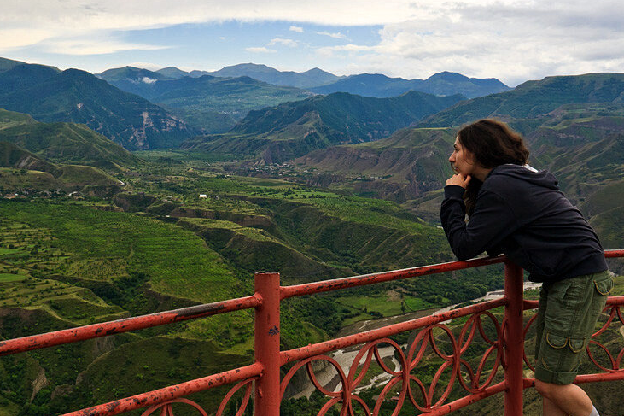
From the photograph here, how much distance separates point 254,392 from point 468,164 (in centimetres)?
213

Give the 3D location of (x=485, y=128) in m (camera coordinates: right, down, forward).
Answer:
(1.22, -0.56, 3.99)

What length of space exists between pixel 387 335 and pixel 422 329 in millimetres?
415

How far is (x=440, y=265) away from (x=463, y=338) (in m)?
0.62

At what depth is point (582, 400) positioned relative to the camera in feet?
12.6

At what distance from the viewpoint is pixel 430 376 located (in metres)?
54.1

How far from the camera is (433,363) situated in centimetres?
6446

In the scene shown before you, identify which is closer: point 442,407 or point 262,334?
point 262,334

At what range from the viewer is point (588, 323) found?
366 centimetres

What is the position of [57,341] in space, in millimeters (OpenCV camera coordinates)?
(-1161, 608, 2472)

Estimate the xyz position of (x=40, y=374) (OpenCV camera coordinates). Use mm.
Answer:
(-27854, 17077, 55536)

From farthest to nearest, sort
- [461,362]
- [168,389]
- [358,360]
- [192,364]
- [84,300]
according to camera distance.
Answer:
[84,300] > [192,364] > [461,362] > [358,360] > [168,389]

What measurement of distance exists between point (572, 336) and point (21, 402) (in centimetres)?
5931

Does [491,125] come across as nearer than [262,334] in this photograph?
No

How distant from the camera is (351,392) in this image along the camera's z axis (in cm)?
349

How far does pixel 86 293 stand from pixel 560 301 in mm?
78439

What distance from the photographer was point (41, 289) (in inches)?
2876

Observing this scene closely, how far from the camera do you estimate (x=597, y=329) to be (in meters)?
5.18

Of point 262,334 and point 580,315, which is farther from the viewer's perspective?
point 580,315

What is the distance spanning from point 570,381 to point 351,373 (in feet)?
4.70

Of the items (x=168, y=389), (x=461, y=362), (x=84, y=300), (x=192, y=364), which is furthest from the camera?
(x=84, y=300)

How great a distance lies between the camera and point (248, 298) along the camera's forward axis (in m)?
2.90

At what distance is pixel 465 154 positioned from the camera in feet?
13.1
